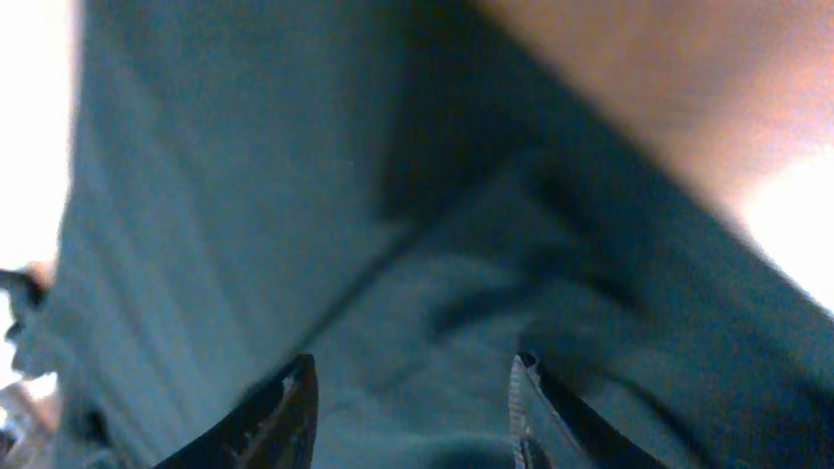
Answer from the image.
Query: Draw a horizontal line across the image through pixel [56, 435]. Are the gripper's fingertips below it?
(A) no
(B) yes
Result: A
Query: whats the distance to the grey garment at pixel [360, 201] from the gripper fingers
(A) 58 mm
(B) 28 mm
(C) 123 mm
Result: A
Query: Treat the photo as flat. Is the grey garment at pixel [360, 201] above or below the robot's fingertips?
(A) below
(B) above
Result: B
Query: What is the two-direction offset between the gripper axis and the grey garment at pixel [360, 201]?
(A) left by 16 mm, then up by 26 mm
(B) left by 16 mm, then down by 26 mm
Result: A
